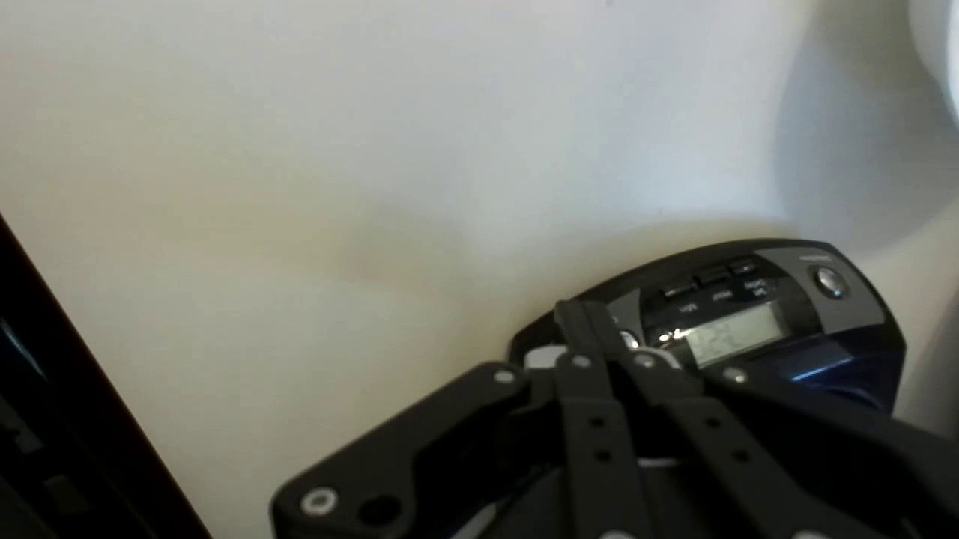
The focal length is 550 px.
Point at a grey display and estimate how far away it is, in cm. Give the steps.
Location: (736, 333)
Edge pixels: (691, 349), (777, 319)
Apparent size = √((777 - 691)² + (349 - 319)²) = 91 px
True size ≈ 3.2 cm
Distance from the camera = focal length × true size / apparent size = 550 × 3.2 / 91 = 19.3 cm
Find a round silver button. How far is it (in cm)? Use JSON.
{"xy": [831, 282], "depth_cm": 19.3}
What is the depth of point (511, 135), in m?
0.162
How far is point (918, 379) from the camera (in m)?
0.311
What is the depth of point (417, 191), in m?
0.160
